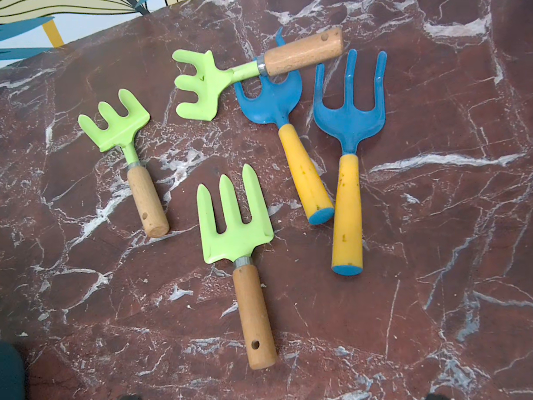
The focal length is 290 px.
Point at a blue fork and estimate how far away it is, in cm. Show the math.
Pixel: (350, 124)
Edge pixels: (345, 275), (350, 50)
Apparent size = √((350 - 345)² + (275 - 50)²) = 225 px
Real size ≈ 21.5 cm
Depth = focal length × real size / apparent size = 290 × 21.5 / 225 = 27.7 cm
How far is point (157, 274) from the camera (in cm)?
30.0
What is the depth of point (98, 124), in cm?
38.4
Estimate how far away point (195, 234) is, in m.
0.30
